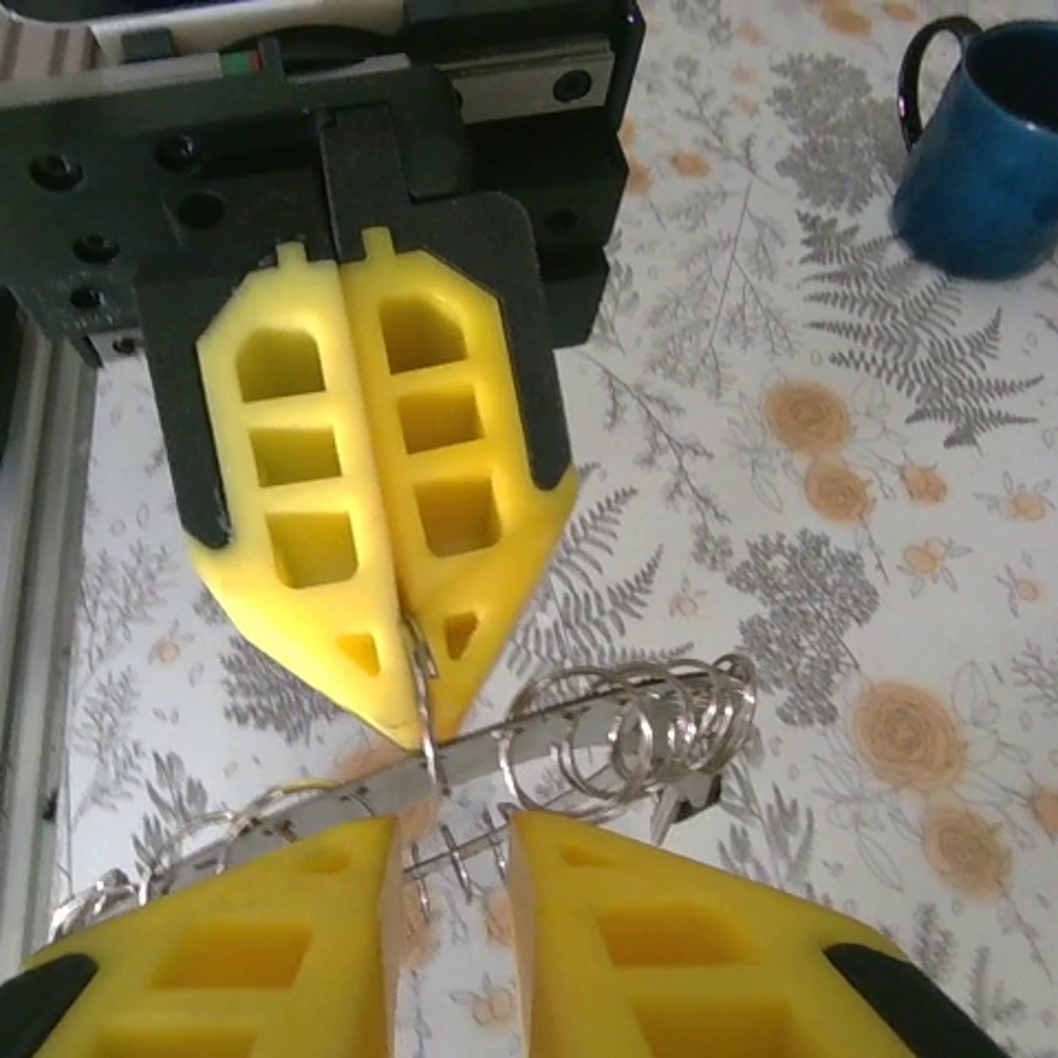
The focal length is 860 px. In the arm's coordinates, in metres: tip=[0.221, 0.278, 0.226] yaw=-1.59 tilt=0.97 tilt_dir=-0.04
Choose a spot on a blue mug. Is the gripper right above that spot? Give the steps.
Blue mug: at (1034, 133)
Going straight down, the gripper lands at: (425, 971)
Gap right in the picture ~ 0.256 m
Gap up in the picture ~ 0.307 m
Picture right, in the arm's axes = (cos(yaw), sin(yaw)) = (cos(-1.59), sin(-1.59)) = (-0.019, -1.000)
Picture up, in the arm's axes = (-sin(yaw), cos(yaw)) = (1.000, -0.019)
Move = gap right * picture right + gap up * picture up = 0.256 * (-0.019, -1.000) + 0.307 * (1.000, -0.019) = (0.302, -0.262) m
Goal = tip + move = (0.221, 0.278) + (0.302, -0.262) = (0.523, 0.016) m
Length of the move = sqrt(0.302**2 + (-0.262)**2) = 0.400 m
Lined up (within 0.02 m)? 0.400 >= 0.02, so no
